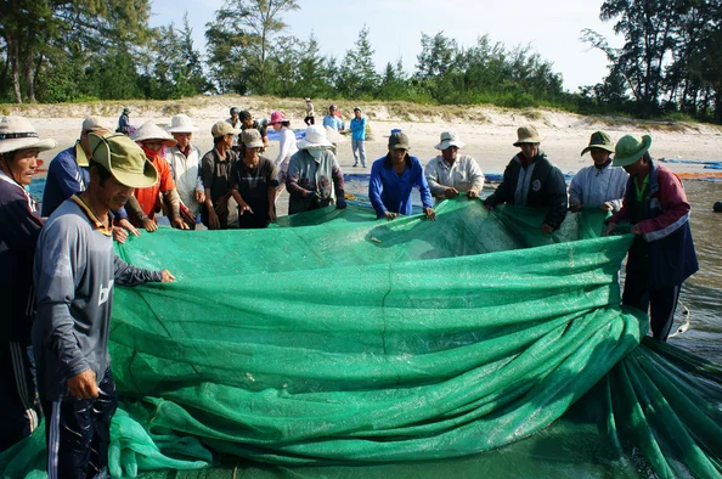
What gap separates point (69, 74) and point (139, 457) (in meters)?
30.8

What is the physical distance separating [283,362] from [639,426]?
6.18 feet

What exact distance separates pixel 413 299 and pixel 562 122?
86.8ft

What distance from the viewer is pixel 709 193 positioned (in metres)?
12.7

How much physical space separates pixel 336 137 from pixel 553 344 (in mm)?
4111

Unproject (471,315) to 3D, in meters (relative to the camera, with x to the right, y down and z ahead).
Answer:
(0.61, 0.42, 3.15)

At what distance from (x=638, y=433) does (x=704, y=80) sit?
35819 mm

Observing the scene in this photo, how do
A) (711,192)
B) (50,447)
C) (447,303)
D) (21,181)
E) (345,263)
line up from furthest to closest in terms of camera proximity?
(711,192) > (345,263) > (447,303) > (21,181) > (50,447)

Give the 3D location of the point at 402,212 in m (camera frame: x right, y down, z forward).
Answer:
(0.38, -0.25, 5.12)

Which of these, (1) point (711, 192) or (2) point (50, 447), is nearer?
(2) point (50, 447)

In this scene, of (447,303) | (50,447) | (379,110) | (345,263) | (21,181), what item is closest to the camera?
(50,447)

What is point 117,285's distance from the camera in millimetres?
2743

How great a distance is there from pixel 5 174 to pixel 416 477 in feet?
7.67

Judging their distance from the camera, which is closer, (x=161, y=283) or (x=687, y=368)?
(x=161, y=283)

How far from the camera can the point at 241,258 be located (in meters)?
3.84

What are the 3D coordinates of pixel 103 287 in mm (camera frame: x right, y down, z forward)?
(-1012, 189, 2248)

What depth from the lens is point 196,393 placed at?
2.78 meters

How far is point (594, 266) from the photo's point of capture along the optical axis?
3630mm

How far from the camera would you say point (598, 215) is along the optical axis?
4512mm

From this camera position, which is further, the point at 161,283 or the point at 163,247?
the point at 163,247

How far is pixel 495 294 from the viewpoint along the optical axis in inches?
128

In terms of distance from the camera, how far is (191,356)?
2.77 meters

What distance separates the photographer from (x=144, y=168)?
2.26 m
